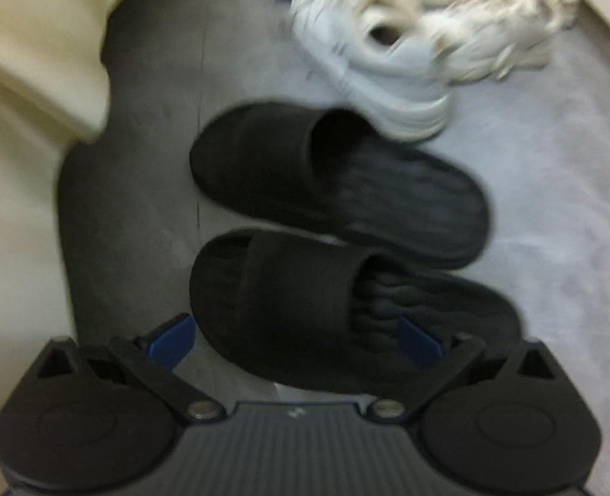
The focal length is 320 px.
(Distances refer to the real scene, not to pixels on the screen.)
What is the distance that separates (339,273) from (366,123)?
14.3 cm

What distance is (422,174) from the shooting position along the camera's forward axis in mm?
256

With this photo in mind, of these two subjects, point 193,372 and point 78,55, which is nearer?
point 78,55

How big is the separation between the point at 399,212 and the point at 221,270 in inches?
5.97

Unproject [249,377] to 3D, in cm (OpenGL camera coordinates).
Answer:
(-4.8, -11.2, -25.2)

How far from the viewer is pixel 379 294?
9.30 inches

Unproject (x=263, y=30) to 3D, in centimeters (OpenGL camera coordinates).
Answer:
(-6.0, 32.1, -37.8)

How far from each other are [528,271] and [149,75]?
553mm

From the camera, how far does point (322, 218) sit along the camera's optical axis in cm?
24.4

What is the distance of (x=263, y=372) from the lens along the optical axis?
237 millimetres

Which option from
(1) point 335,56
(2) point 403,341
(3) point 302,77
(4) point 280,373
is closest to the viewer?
(2) point 403,341

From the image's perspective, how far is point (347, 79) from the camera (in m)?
0.285

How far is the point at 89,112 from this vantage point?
0.146 meters

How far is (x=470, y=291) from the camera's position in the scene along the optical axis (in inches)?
9.11

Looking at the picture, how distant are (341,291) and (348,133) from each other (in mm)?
144

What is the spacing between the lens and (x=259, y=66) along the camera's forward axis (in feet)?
1.162

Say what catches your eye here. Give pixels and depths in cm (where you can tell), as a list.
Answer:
- white sneaker [378,60]: 23.5 cm
- grey floor [554,183]: 27.3 cm
- bed skirt [27,48]

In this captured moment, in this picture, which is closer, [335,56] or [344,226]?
[344,226]
